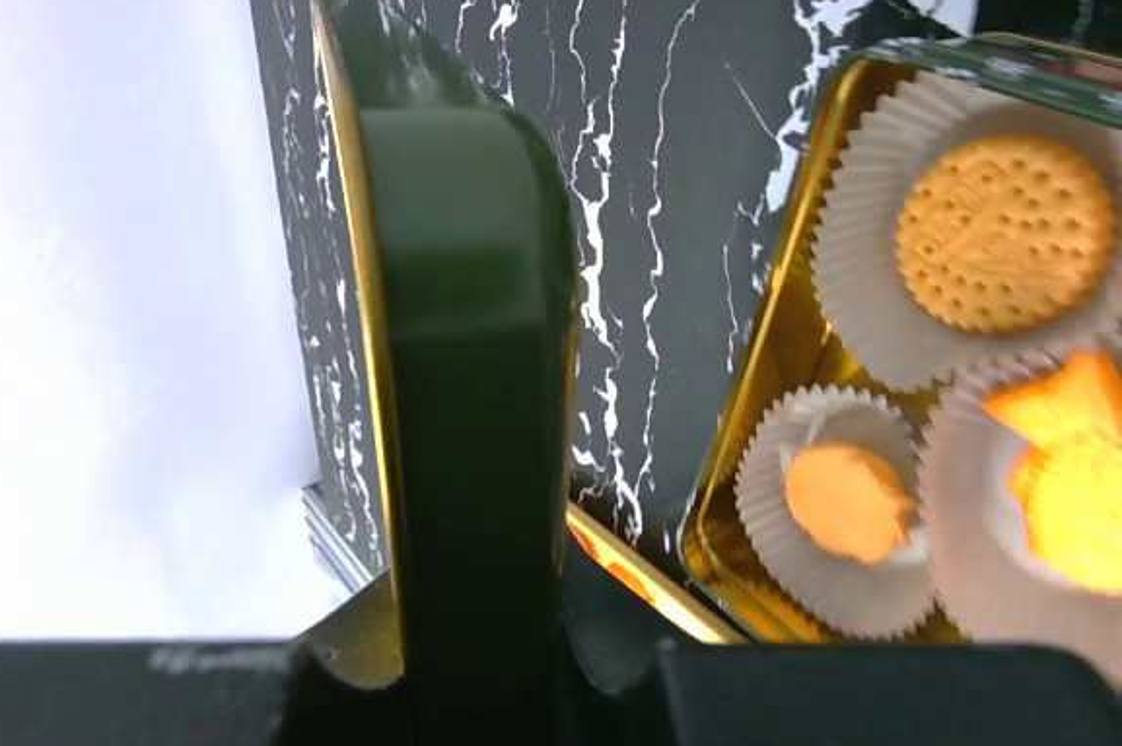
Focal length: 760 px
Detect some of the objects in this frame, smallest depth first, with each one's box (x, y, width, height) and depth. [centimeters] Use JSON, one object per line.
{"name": "yellow cookie", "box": [984, 350, 138, 99], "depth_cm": 16.8}
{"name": "small orange cookie", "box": [984, 352, 138, 242], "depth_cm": 17.6}
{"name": "yellow cookie", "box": [1023, 435, 99, 159], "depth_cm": 17.8}
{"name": "round cookie", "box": [896, 134, 220, 200], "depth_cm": 18.0}
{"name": "white paper baking cup", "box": [918, 354, 204, 328], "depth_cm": 19.8}
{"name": "white paper baking cup", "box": [815, 72, 307, 318], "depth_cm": 20.7}
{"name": "gold cookie tin", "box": [681, 35, 441, 608], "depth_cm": 22.1}
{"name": "white paper baking cup", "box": [735, 387, 198, 252], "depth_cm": 22.6}
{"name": "small orange cookie", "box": [784, 441, 130, 124], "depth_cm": 23.5}

